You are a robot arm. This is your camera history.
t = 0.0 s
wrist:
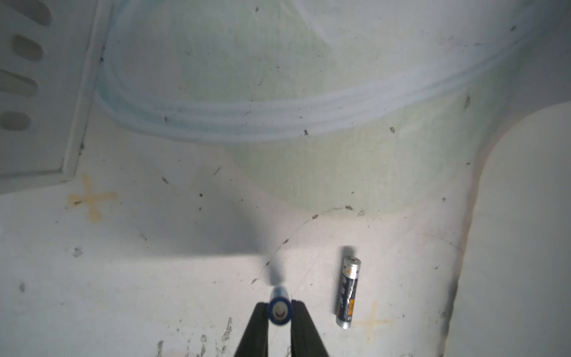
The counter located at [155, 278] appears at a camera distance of 117 mm.
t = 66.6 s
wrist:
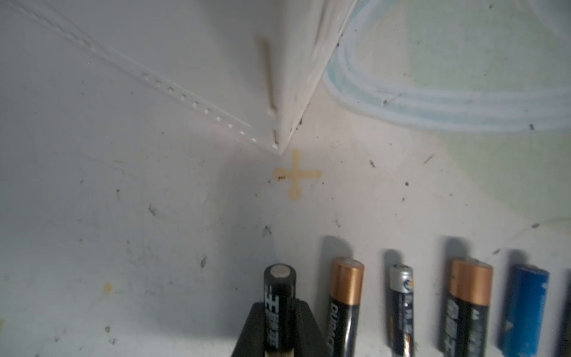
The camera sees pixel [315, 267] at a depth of 101 mm.
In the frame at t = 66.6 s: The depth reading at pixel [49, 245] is 104 mm.
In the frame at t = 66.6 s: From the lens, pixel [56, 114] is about 104 mm away.
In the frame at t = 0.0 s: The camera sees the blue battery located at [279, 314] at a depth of 85 mm.
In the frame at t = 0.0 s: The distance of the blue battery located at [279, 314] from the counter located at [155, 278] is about 80 mm.
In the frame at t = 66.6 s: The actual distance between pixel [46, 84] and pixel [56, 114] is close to 15 mm.
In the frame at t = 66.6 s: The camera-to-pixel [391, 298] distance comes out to 95 mm.
